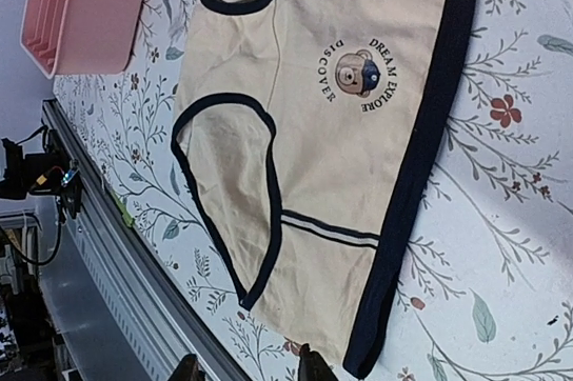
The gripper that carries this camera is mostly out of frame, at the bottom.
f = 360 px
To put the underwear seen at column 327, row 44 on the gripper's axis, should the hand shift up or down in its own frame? up
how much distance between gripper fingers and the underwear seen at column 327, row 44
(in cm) 16.5
